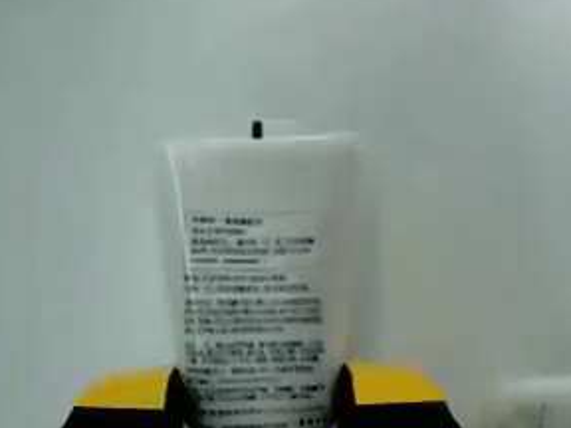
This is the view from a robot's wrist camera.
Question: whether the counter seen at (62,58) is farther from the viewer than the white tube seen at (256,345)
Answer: yes

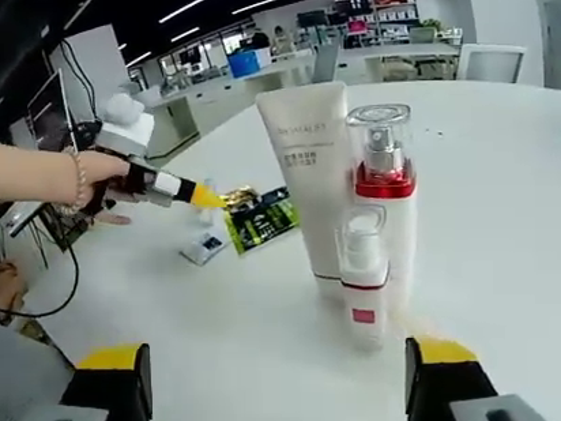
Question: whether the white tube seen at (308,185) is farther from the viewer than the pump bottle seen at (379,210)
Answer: yes

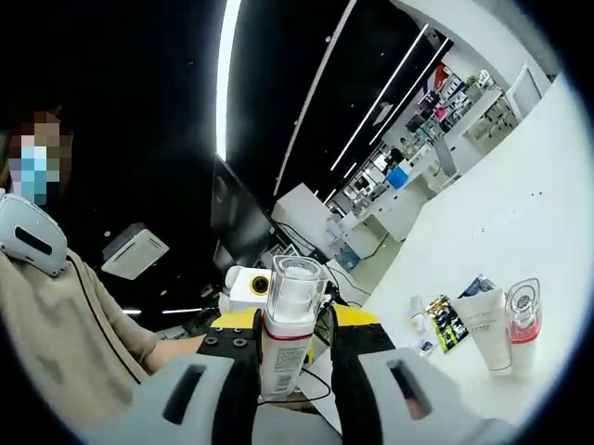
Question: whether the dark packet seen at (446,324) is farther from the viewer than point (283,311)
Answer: yes

